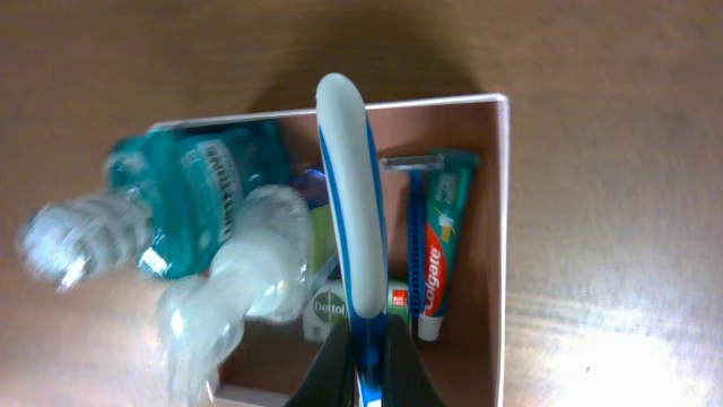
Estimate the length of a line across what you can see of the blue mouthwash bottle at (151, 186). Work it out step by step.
Physical size ~ 6.9 cm
Opposite edges: (147, 134), (160, 276)
Size in pixels = sqrt((160 - 147)**2 + (276 - 134)**2) = 143 px
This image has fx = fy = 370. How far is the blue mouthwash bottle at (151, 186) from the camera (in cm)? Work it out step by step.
Distance = focal length * physical size / size in pixels = 370 * 6.9 / 143 = 17.9 cm
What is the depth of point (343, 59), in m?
0.263
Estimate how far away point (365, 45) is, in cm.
25.7
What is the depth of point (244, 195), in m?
0.229
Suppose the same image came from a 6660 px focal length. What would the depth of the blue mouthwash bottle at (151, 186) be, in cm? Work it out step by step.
Distance = focal length * physical size / size in pixels = 6660 * 6.9 / 143 = 321.4 cm
